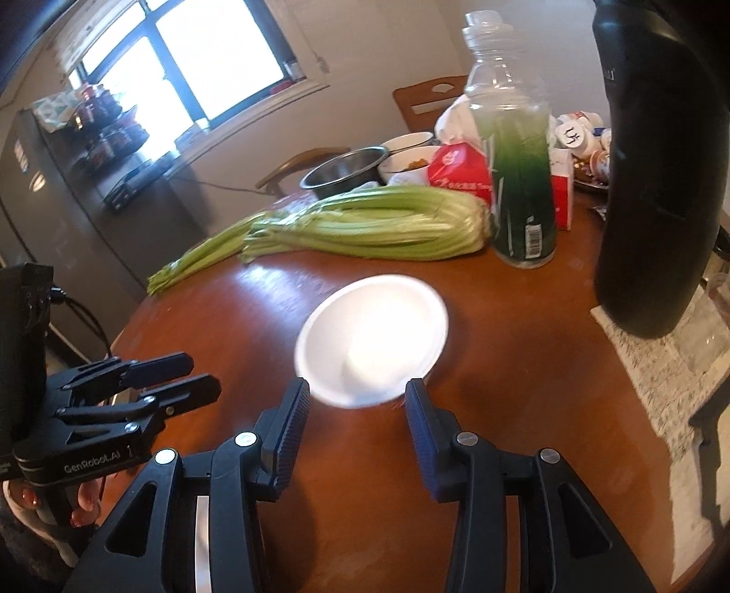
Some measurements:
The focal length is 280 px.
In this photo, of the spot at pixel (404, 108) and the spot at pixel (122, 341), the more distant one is the spot at pixel (404, 108).
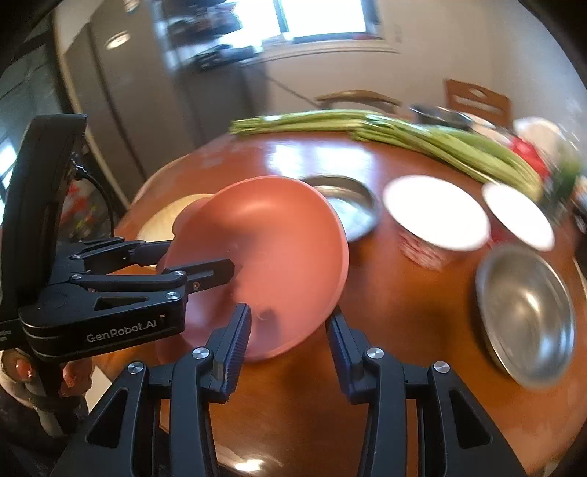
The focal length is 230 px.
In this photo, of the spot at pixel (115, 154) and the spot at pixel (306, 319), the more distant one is the spot at pixel (115, 154).
